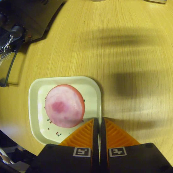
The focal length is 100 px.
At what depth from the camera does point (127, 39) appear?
14.5 cm

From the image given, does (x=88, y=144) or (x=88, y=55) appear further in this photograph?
(x=88, y=55)

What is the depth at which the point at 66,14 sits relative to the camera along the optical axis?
0.704 feet

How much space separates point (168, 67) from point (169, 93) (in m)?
0.045

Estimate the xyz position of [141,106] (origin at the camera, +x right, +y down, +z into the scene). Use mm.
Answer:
(78, 35, 132)

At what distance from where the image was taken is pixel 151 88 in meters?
0.127

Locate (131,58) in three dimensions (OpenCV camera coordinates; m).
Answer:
(0.069, -0.050, 0.141)

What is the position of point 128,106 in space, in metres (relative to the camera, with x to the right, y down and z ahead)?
(0.061, 0.035, 0.140)

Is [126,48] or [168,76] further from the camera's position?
[126,48]

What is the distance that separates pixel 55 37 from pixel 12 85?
0.216 metres

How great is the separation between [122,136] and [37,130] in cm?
18.3

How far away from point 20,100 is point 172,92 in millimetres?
335

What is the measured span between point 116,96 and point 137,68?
0.058 metres

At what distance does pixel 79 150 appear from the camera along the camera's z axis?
69 mm

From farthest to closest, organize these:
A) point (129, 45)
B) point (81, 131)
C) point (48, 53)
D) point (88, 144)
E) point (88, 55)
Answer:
point (48, 53), point (88, 55), point (129, 45), point (81, 131), point (88, 144)

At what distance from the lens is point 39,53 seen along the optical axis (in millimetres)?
230

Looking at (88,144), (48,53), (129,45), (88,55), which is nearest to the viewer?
(88,144)

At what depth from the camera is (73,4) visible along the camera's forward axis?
214 mm

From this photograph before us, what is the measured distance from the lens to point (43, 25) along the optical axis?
0.665 ft

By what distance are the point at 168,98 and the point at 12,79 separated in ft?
1.323

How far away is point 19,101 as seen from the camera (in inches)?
9.53

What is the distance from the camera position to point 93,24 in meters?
0.175

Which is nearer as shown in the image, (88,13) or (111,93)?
(111,93)
